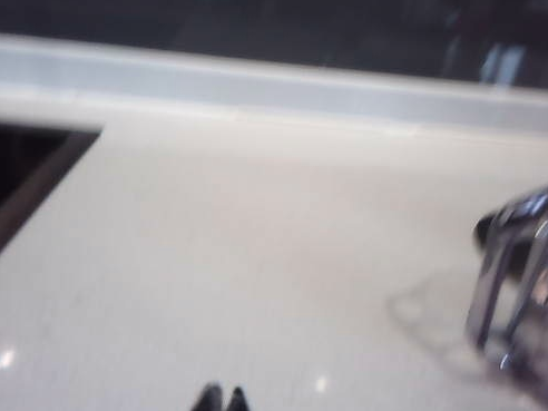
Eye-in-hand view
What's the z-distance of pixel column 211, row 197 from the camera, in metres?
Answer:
0.419
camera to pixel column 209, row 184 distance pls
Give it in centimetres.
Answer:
44.3
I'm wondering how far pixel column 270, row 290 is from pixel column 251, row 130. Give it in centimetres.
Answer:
29.9
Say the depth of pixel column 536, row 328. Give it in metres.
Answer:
0.252
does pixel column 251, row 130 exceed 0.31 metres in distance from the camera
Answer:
Yes
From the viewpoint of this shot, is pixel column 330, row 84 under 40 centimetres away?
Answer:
No
